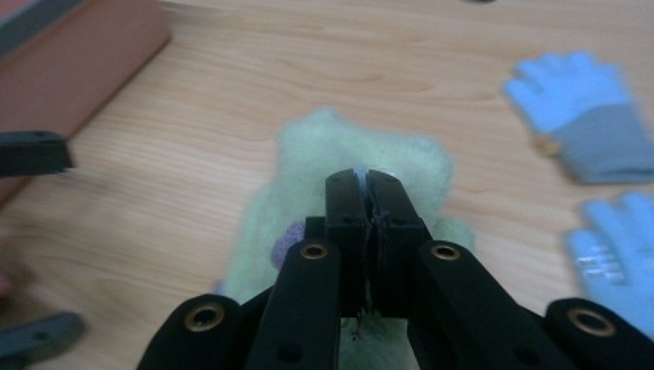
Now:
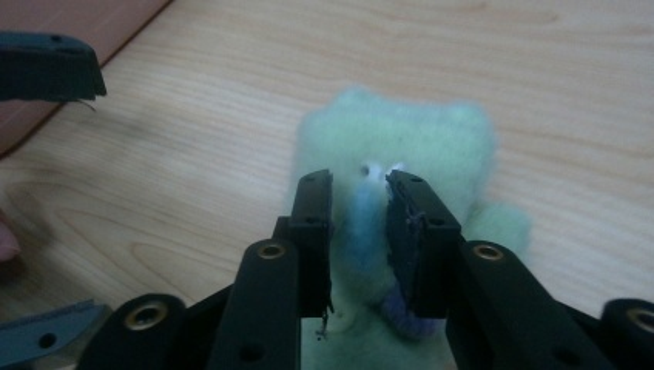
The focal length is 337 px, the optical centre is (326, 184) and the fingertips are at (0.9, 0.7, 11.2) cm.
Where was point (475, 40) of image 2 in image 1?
[371, 106]
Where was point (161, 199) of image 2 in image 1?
[121, 243]
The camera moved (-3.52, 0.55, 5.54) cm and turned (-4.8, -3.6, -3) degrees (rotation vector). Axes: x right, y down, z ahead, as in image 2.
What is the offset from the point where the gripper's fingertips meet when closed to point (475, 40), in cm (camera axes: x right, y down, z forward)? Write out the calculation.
In image 1: (371, 106)
Lens distortion: small
Without the rotation = (371, 106) rotated by (4.8, 3.6, 3) degrees = (399, 78)
Parallax in x = 399 - 475 = -76 px
Pixels from centre = 399 - 326 = 73 px
Depth = (focal length × move right - pixels from centre × move ahead) / parallax = (337 × (-3.52) - 73 × 5.54) / (-76) = (-1186.24 - 404.42) / (-76) = -1590.66 / (-76) = 20.9 cm
Right of the camera ≈ 9.4 cm
Down from the camera ≈ -9.0 cm
From the fingertips = (right, down, depth) - fingertips = (9.4, -9.0, 20.9) - (0.9, 0.7, 11.2) = (8.5, -9.7, 9.7) cm
If I closed now, would that point be between the fingertips? no
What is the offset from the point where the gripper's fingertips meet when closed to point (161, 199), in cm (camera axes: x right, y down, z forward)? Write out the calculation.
In image 1: (121, 243)
Lens distortion: small, but the parallax is too slight for a reliable depth
Depth ≈ 16.6 cm
Right of the camera = (x - centre x) × depth / focal length = (161 - 326) × 16.6 / 337 = -8.1 cm
Down from the camera = (y - centre y) × depth / focal length = (199 - 184) × 16.6 / 337 = 0.7 cm
From the fingertips = (right, down, depth) - fingertips = (-8.1, 0.7, 16.6) - (0.9, 0.7, 11.2) = (-9.0, 0.0, 5.4) cm
If I closed now, would that point be between the fingertips? no
